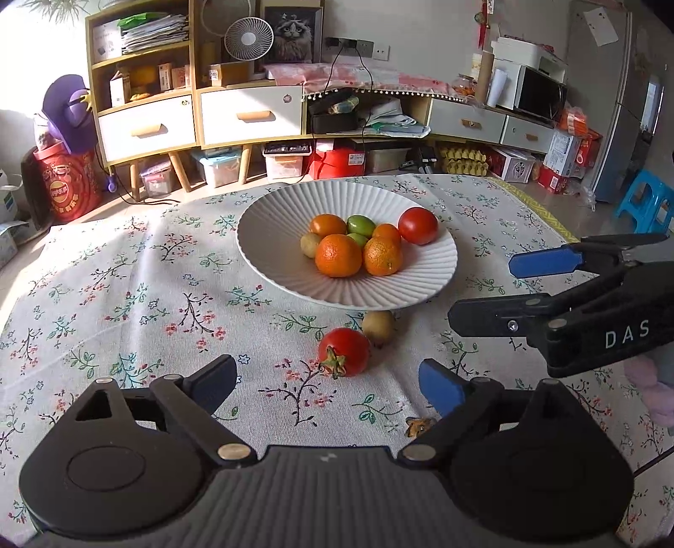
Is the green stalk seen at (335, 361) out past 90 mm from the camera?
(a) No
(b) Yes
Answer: (b)
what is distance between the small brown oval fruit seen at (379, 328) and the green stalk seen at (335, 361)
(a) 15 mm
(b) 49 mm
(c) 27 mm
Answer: (b)
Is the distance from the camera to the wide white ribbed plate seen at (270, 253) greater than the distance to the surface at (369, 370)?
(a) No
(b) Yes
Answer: (b)
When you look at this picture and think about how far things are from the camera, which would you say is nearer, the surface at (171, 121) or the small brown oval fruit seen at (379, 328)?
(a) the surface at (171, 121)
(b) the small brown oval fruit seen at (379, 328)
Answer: (b)
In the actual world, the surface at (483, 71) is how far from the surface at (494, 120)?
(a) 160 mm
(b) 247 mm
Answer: (b)
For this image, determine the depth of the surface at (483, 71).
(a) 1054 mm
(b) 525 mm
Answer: (a)
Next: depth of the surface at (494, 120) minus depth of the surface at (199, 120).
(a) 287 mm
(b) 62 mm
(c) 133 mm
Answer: (a)
